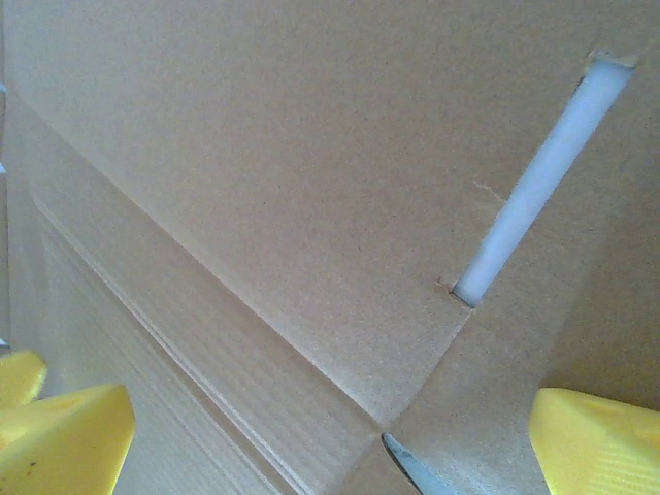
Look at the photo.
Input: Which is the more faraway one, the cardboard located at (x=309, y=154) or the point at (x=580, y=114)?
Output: That would be the cardboard located at (x=309, y=154).
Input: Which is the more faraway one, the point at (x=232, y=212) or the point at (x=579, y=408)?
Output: That would be the point at (x=232, y=212).
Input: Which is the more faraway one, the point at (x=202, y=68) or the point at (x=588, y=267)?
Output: That would be the point at (x=202, y=68).
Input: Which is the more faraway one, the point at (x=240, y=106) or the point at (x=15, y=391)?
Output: That would be the point at (x=15, y=391).
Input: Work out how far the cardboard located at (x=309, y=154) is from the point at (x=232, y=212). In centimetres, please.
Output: Around 4.1 cm, point to point.
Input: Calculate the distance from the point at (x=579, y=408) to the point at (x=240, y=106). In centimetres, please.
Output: approx 12.3 cm
